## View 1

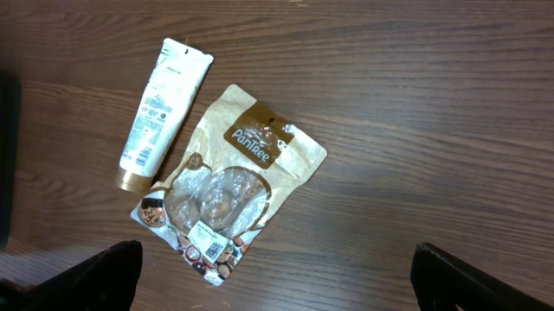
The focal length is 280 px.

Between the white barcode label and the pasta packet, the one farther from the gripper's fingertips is the white barcode label.
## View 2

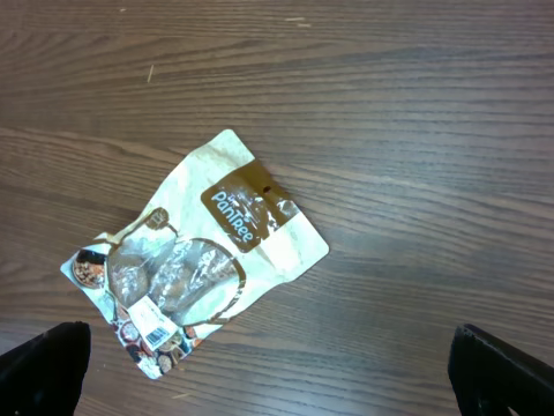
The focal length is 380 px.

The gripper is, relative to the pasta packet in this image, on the right.
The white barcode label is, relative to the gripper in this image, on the left.
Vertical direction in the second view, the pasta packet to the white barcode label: down.
